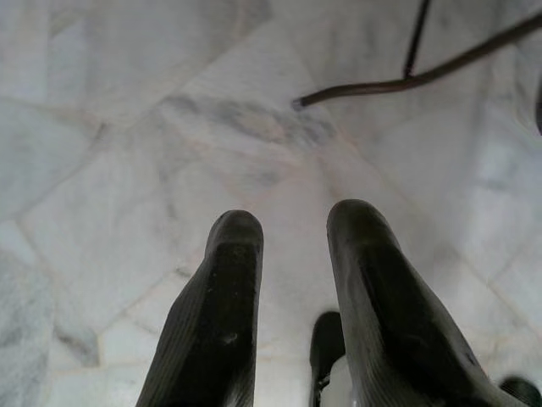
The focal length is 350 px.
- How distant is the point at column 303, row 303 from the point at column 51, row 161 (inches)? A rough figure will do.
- Best guess: 25 in.
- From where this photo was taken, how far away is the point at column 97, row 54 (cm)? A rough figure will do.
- Close to 84 cm.
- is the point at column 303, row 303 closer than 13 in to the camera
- Nope.
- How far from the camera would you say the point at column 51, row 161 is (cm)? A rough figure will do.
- Looks like 76 cm.
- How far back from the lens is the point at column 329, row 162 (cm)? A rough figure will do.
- Approximately 69 cm.
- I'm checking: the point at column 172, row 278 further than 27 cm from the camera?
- Yep.
